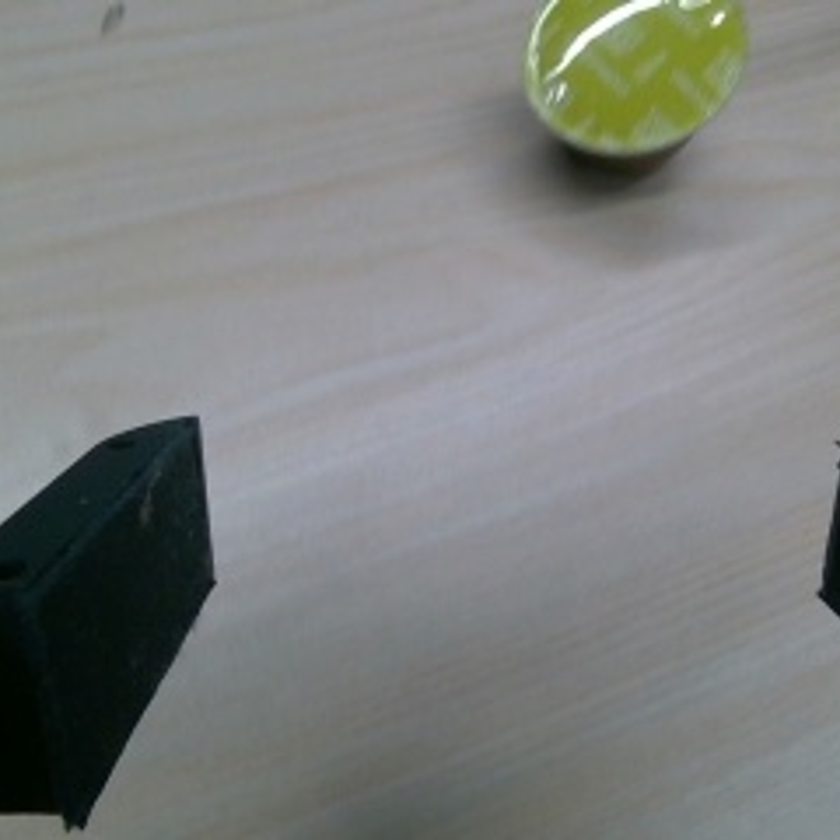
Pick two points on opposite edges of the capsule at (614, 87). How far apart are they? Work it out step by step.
Real span ≈ 4.8 cm
Opposite edges: (526, 87), (733, 87)
Apparent span = 733 − 526 = 207 px
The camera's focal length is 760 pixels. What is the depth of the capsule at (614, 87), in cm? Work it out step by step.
Distance from the camera = focal length × real span ÷ apparent span = 760 × 4.8 ÷ 207 = 17.6 cm
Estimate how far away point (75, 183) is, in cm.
19.8
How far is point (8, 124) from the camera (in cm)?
20.9
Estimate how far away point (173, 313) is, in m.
0.18
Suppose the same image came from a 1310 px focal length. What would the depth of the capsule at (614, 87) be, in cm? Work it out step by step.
Distance from the camera = focal length × real span ÷ apparent span = 1310 × 4.8 ÷ 207 = 30.4 cm
